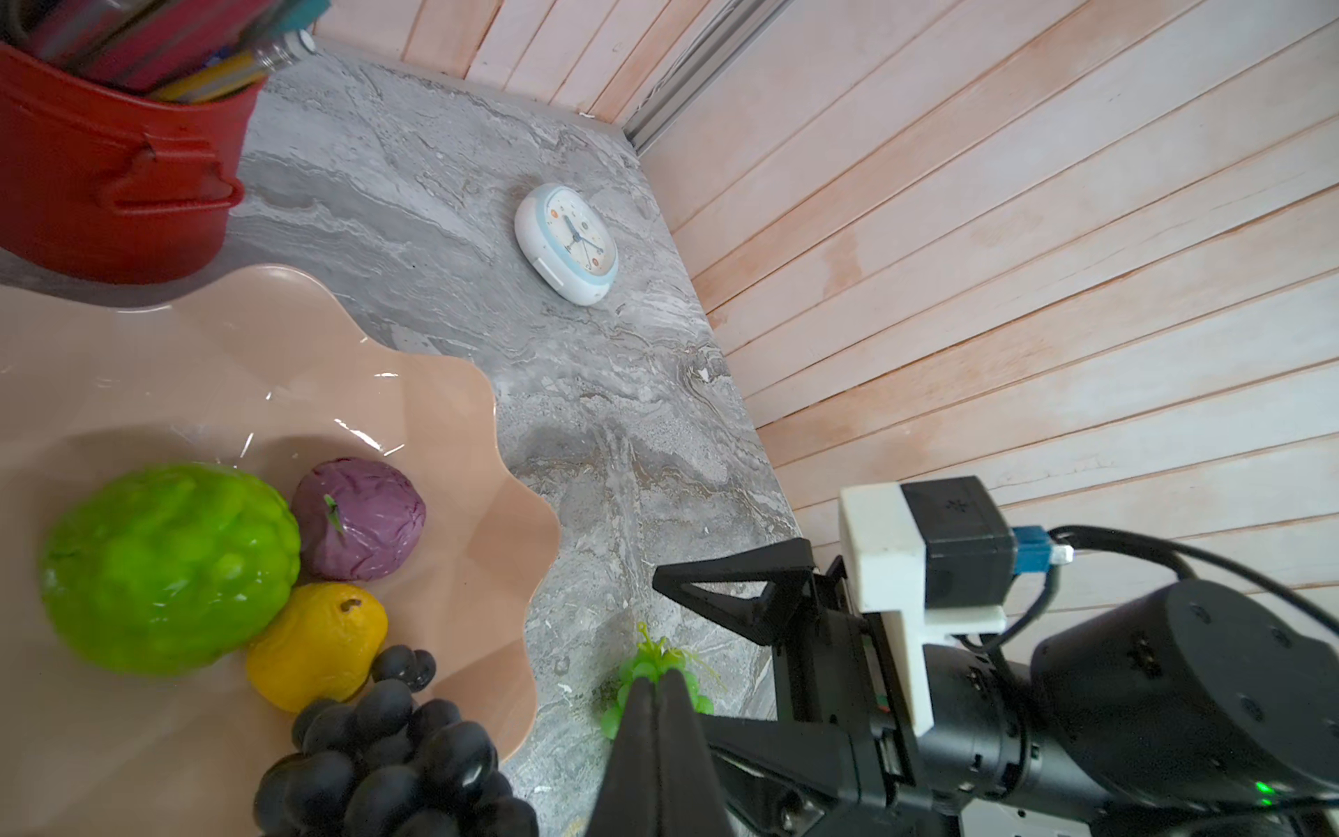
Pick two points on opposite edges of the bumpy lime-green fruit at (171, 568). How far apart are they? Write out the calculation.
Actual size ≈ 7.0 cm
Opposite edges: (143, 470), (199, 666)
Apparent size = sqrt((199 - 143)^2 + (666 - 470)^2) = 204 px
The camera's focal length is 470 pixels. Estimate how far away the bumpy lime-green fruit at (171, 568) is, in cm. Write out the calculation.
Depth = focal length * actual size / apparent size = 470 * 7.0 / 204 = 16.1 cm
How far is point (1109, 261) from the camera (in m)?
0.49
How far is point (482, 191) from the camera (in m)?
0.41
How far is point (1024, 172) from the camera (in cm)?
50.4
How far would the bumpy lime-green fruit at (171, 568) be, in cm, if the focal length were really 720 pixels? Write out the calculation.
Depth = focal length * actual size / apparent size = 720 * 7.0 / 204 = 24.7 cm
